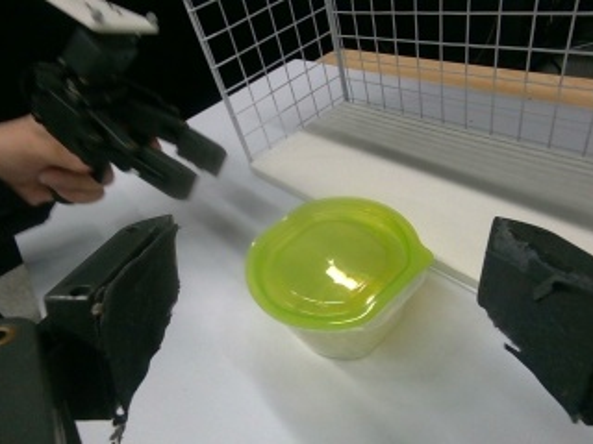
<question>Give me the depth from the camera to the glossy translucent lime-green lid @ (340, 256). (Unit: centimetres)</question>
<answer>24.7</answer>
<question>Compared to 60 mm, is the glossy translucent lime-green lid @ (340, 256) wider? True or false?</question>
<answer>True</answer>
